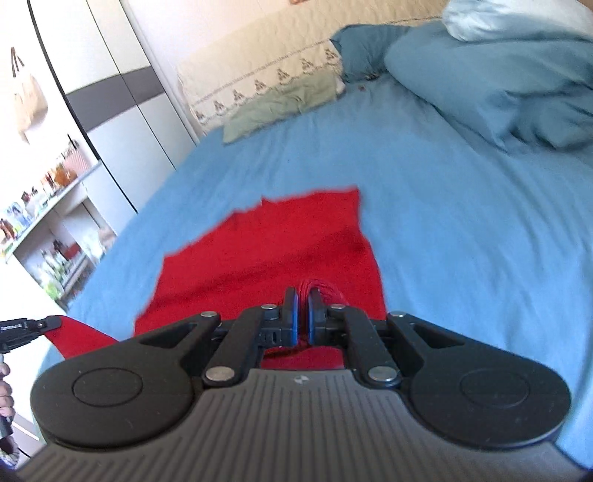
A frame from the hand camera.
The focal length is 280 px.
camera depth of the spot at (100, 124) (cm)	110.7
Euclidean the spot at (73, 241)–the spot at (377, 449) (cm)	169.4
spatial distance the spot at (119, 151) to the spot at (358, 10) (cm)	153.7
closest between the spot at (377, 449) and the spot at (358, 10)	spot at (377, 449)
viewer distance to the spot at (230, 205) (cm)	69.6
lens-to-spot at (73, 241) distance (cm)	115.2
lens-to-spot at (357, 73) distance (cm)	120.6
